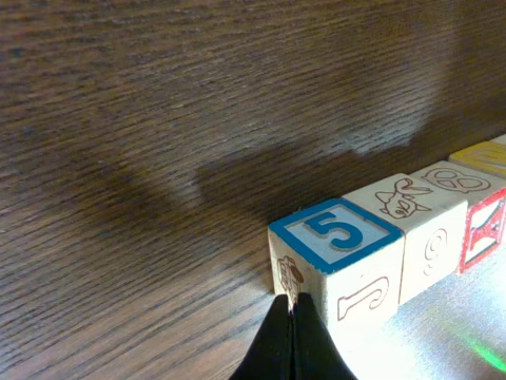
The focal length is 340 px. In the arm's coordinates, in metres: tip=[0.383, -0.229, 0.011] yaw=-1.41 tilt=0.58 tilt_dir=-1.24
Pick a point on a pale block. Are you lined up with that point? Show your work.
Pale block: at (423, 209)
Going straight down, the gripper lands at: (257, 273)
Error right in the image ≈ 0.046 m
Error up in the image ≈ 0.022 m
Image right, in the arm's axes = (cos(yaw), sin(yaw)) = (cos(-1.41), sin(-1.41)) = (0.160, -0.987)
Image up, in the arm's axes = (-sin(yaw), cos(yaw)) = (0.987, 0.160)
Move = error right · image right + error up · image up = 0.046 · (0.160, -0.987) + 0.022 · (0.987, 0.160) = (0.029, -0.042) m
New position = tip + move = (0.383, -0.229) + (0.029, -0.042) = (0.412, -0.271) m
Distance to move = √(0.029² + (-0.042)²) = 0.051 m
Lined up (within 0.02 m)? 0.051 ≥ 0.02, so no
